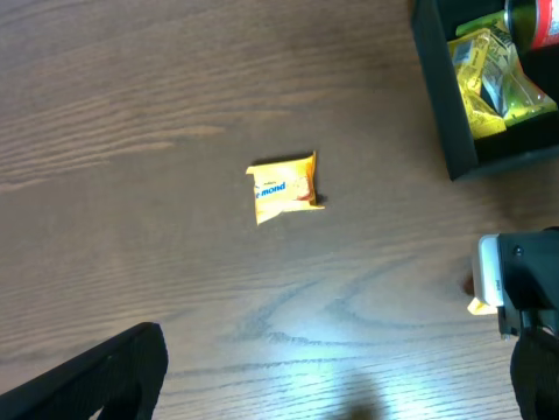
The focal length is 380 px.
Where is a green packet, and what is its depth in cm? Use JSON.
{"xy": [521, 103], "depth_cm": 36.0}
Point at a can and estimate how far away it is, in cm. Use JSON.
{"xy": [546, 22], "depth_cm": 33.4}
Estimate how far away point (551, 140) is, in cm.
38.4
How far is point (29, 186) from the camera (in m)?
0.43
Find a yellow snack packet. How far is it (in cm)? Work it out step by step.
Pixel: (284, 186)
Edge pixels: (255, 194), (312, 183)
Span in pixels = √((312 - 255)² + (194 - 183)²) = 58 px
Actual span ≈ 6.0 cm
Depth = focal length · actual span / span in pixels = 380 · 6.0 / 58 = 39.3 cm
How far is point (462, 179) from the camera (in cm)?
37.3
